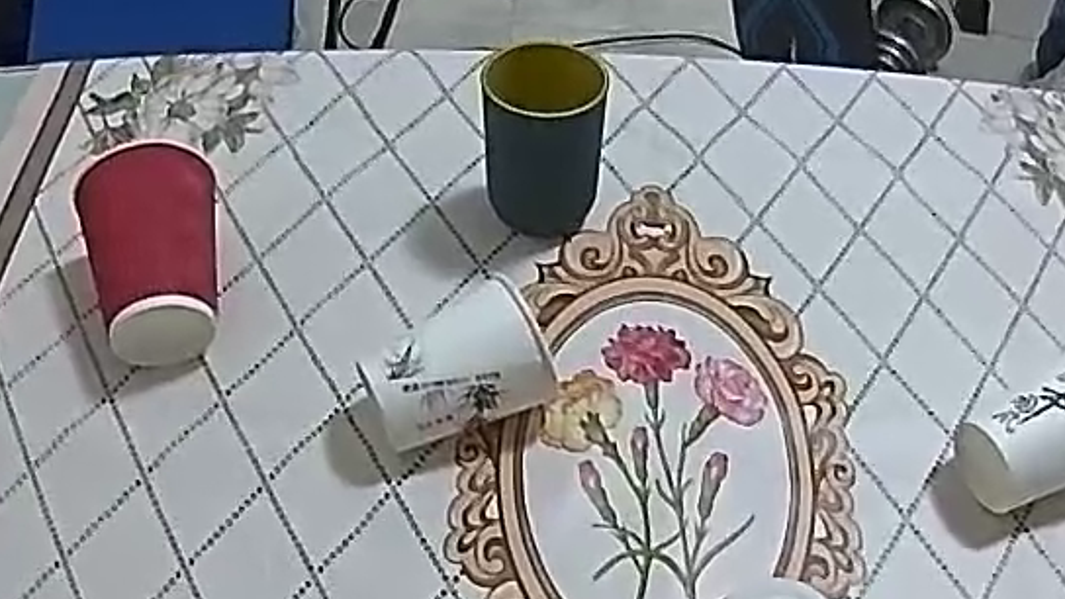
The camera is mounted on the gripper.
1. Could a parallel gripper set to 5 cm close around the red cup seen at (145, 204)?
nope
2. how far between the dark green cup seen at (547, 91) and the red cup seen at (145, 204)
about 24.1 cm
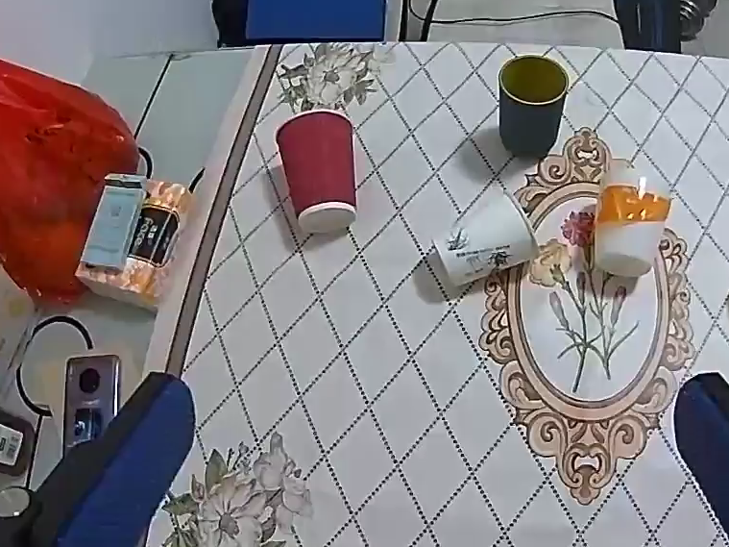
3. Could a parallel gripper set to 5 cm close around the dark green cup seen at (535, 87)?
nope
4. how far between the red bag seen at (23, 147) and the orange-and-white cup seen at (631, 204)
about 64.3 cm
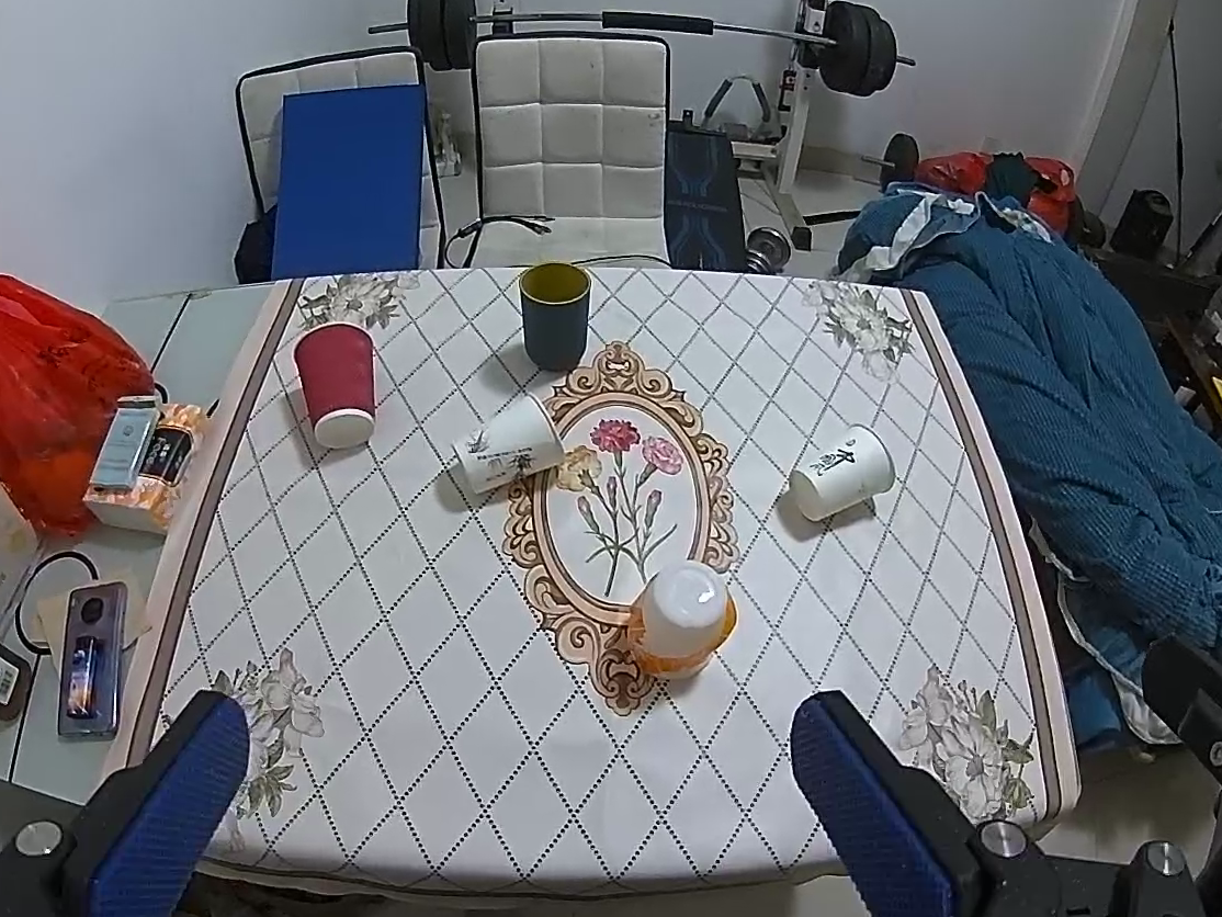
5. how far between the red cup seen at (331, 355) and the phone seen at (100, 608)
about 35.3 cm
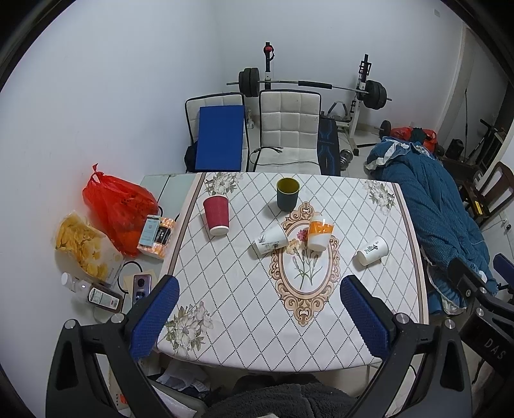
6. how far between the red bag seen at (122, 205) and the red cup seen at (215, 205)
about 32.5 cm
